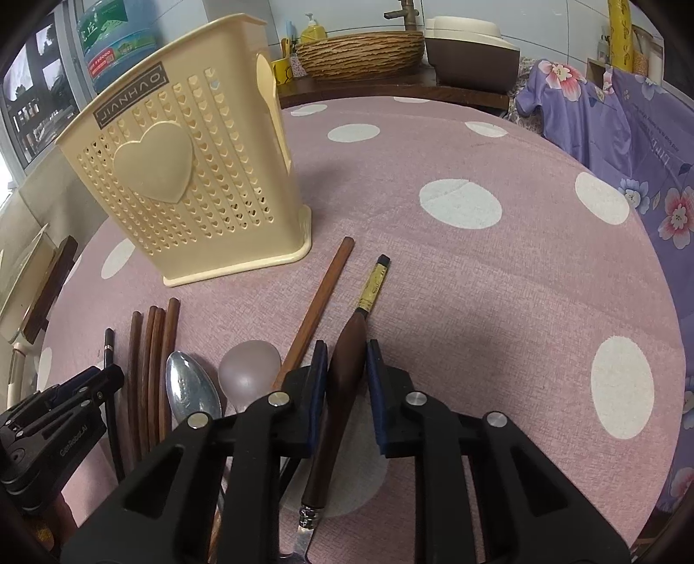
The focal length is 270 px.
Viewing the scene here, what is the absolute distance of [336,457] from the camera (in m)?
0.099

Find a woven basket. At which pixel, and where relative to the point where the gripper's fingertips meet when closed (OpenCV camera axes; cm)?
[359,54], offset (3.4, -59.8, 35.4)

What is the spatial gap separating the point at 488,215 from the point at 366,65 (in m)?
0.602

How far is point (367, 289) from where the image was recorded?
0.154 m

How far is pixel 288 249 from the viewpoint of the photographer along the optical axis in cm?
17.8

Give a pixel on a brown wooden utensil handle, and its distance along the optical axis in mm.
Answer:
(347, 360), 111 mm

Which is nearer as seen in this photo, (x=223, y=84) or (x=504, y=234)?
(x=223, y=84)

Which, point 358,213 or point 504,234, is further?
point 358,213

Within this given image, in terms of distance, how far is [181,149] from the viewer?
0.106 metres

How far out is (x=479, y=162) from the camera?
232 millimetres

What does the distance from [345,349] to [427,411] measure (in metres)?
0.054

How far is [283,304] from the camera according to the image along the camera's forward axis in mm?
161

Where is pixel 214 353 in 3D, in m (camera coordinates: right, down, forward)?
(-0.081, 0.045, 0.146)

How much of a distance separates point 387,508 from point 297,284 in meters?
0.138

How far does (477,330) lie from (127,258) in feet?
1.139

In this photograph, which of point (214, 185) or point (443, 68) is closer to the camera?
point (214, 185)

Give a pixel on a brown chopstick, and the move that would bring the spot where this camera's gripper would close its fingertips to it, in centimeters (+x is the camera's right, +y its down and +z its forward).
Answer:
[321, 300], offset (-1.5, -2.5, 2.5)

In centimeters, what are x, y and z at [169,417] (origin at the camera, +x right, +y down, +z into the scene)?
(-10.8, 8.4, 12.1)

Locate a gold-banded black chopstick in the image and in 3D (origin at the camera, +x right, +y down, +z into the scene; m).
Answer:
(372,286), at (0.016, 0.003, 0.154)

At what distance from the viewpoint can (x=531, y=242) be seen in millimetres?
160

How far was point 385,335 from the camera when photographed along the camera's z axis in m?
0.139
